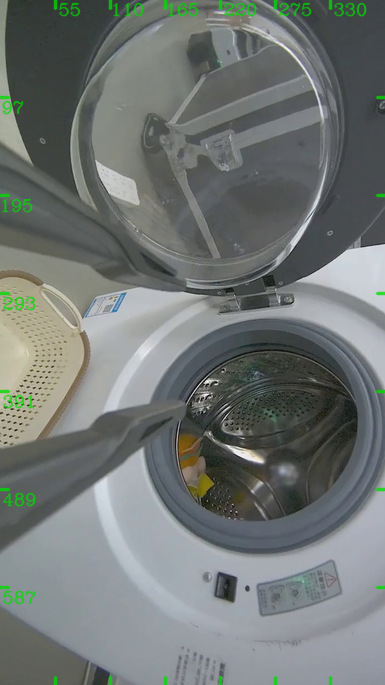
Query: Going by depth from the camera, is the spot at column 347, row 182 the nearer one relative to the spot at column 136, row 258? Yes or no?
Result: No
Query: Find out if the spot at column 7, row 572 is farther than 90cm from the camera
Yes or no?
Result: No
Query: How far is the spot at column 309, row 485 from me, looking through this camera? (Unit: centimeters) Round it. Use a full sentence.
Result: The range from the camera to the spot at column 309, row 485 is 63cm.
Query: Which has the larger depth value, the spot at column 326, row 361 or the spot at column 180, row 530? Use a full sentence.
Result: Between the spot at column 326, row 361 and the spot at column 180, row 530, the one lying at greater depth is the spot at column 326, row 361.
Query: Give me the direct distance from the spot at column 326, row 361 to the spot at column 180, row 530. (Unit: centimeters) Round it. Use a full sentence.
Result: The spot at column 180, row 530 lies at a distance from the spot at column 326, row 361 of about 31cm.
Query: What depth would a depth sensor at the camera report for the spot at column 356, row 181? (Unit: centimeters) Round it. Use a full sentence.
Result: The spot at column 356, row 181 sits 35cm from the camera.
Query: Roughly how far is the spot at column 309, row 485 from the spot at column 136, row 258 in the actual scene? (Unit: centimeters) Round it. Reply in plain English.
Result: Straight-line distance, the spot at column 309, row 485 to the spot at column 136, row 258: 71cm.
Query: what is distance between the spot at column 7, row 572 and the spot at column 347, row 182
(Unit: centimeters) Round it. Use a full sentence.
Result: Going straight from the spot at column 7, row 572 to the spot at column 347, row 182 covers 70cm.
